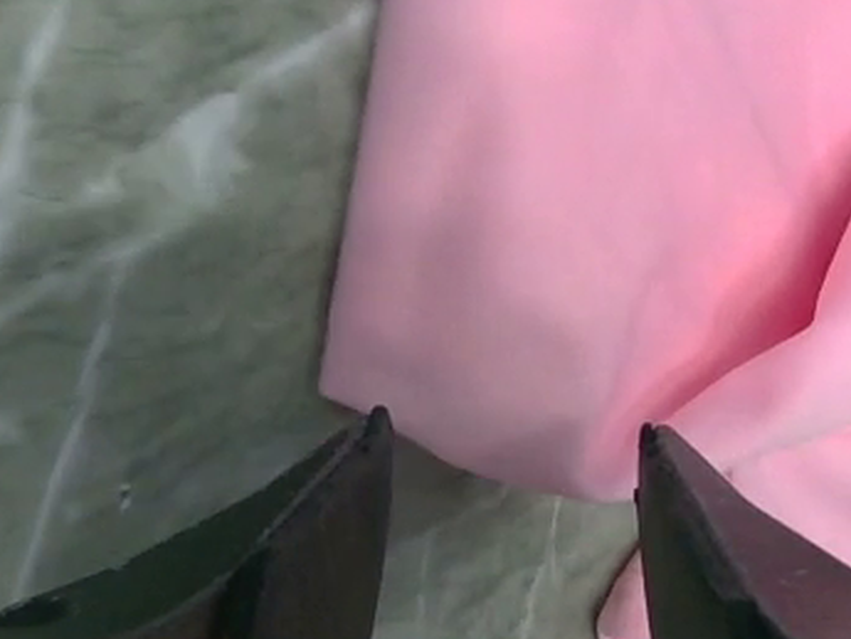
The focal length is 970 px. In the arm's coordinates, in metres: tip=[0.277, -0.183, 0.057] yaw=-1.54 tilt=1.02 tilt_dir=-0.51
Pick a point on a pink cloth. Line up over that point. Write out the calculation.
Pink cloth: at (756, 154)
Spot straight below the gripper: (408, 416)
Error right in the picture ≈ 0.087 m
Error up in the picture ≈ 0.053 m
Picture right, in the arm's axes = (cos(yaw), sin(yaw)) = (cos(-1.54), sin(-1.54)) = (0.031, -1.000)
Picture up, in the arm's axes = (-sin(yaw), cos(yaw)) = (1.000, 0.031)
Move = error right * picture right + error up * picture up = 0.087 * (0.031, -1.000) + 0.053 * (1.000, 0.031) = (0.056, -0.085) m
Goal = tip + move = (0.277, -0.183) + (0.056, -0.085) = (0.333, -0.268) m
Distance to move = sqrt(0.056^2 + (-0.085)^2) = 0.102 m
Lined up to begin with (within 0.02 m)? 0.102 >= 0.02, so no
